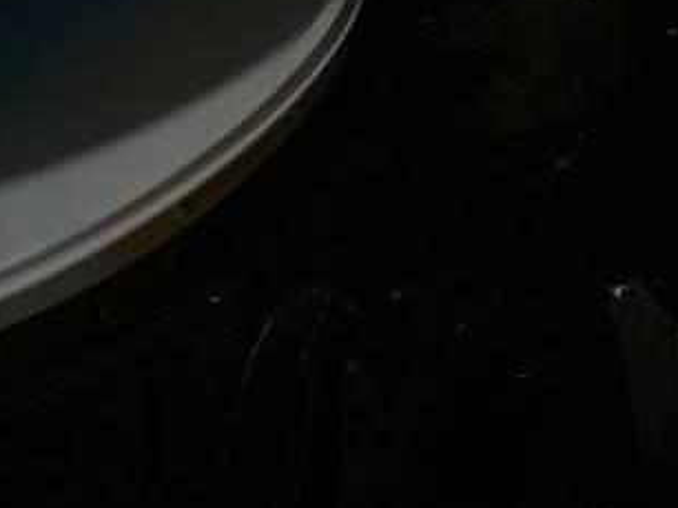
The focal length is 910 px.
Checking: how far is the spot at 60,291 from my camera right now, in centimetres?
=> 22.1
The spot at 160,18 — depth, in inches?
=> 10.7
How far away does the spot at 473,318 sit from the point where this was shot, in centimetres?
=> 17.9
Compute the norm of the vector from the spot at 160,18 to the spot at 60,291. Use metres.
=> 0.095
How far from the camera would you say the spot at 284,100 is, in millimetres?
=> 233
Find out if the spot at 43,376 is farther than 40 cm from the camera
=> No
